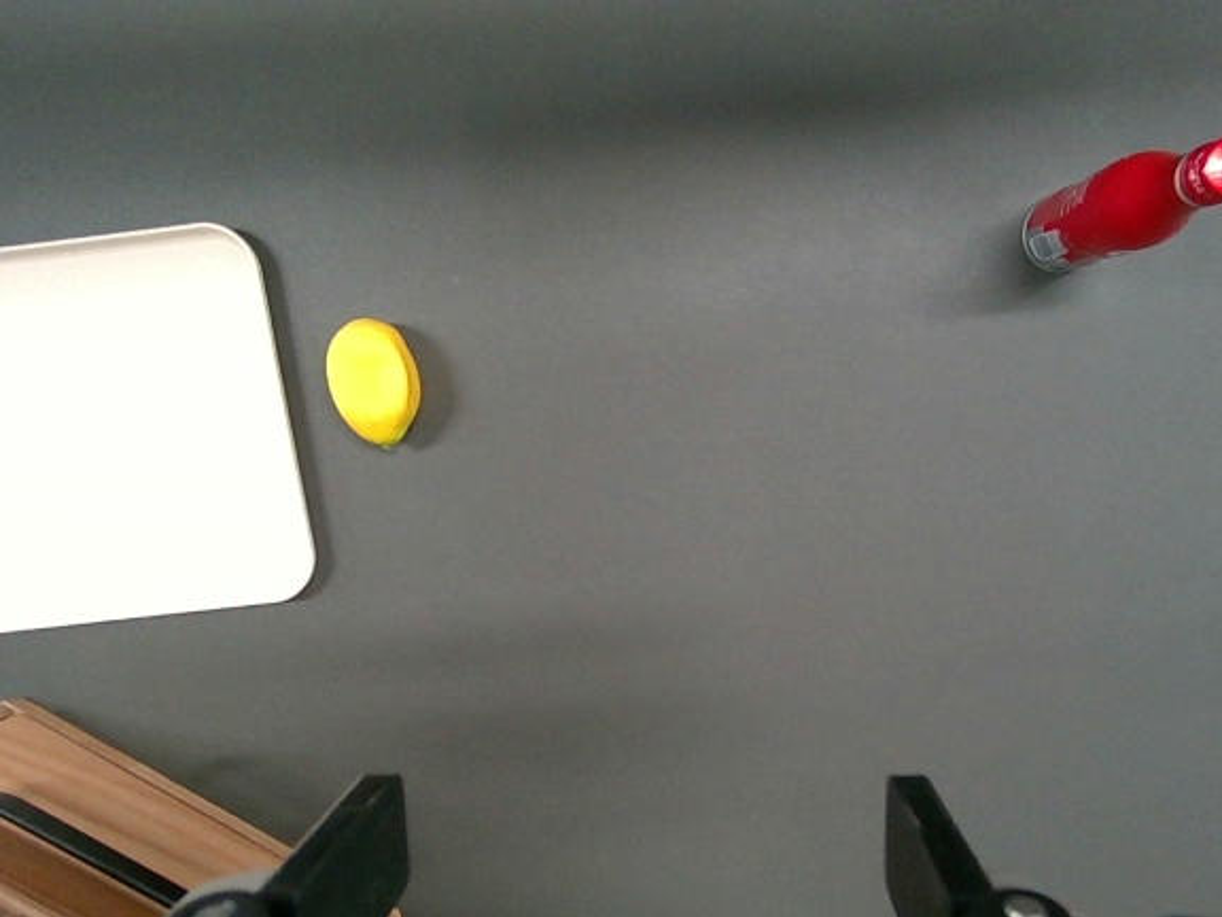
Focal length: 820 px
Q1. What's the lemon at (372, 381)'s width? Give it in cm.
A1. roughly 6.0 cm

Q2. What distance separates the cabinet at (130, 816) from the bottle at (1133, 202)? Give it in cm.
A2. roughly 75.4 cm

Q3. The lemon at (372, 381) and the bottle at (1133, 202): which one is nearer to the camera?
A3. the bottle

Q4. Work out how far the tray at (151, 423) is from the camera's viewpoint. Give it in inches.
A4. roughly 22.9 in

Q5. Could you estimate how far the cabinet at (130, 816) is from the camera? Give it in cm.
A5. roughly 58.0 cm

